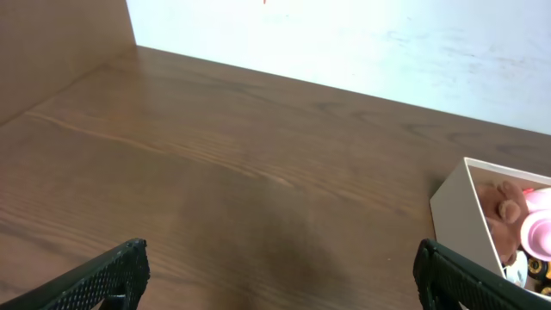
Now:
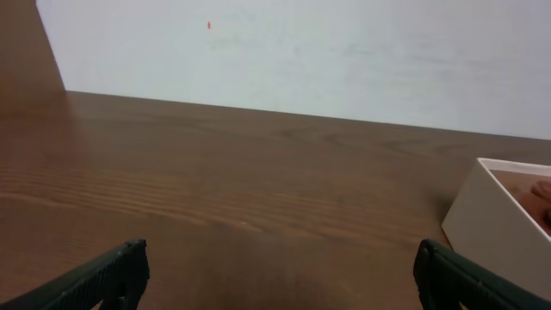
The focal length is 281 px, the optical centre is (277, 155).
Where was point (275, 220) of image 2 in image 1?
[305, 180]
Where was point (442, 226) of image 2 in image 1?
[430, 200]
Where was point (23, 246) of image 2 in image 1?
[137, 177]
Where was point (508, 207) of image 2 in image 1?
[470, 197]
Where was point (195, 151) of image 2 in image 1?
[246, 115]
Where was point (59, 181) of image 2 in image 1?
[148, 131]
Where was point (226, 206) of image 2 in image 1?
[269, 165]
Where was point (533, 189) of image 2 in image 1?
[498, 187]
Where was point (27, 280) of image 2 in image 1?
[145, 199]
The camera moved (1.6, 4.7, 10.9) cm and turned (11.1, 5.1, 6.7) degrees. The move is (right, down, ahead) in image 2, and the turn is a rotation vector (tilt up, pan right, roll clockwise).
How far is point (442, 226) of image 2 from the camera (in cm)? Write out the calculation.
Same point in image 1: (430, 200)
Lens distortion: small
With the camera's turn undone = (430, 200) rotated by (-11.1, -5.1, -6.7) degrees = (412, 238)
Shift in x = 412 - 442 = -30 px
Pixels from centre = 412 - 277 = 135 px
Depth = (focal length * move right - pixels from centre * move ahead) / shift = (281 * 1.6 - 135 * 10.9) / (-30) = (449.6 - 1471.5) / (-30) = -1021.9 / (-30) = 34.1 cm
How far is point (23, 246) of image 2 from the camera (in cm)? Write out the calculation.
Same point in image 1: (137, 177)
Lens distortion: small
With the camera's turn undone = (137, 177) rotated by (-11.1, -5.1, -6.7) degrees = (105, 256)
Shift in x = 105 - 23 = 82 px
Pixels from centre = 105 - 277 = -172 px
Depth = (focal length * move right - pixels from centre * move ahead) / shift = (281 * 1.6 - (-172) * 10.9) / 82 = (449.6 - (-1874.8)) / 82 = 2324.4 / 82 = 28.3 cm
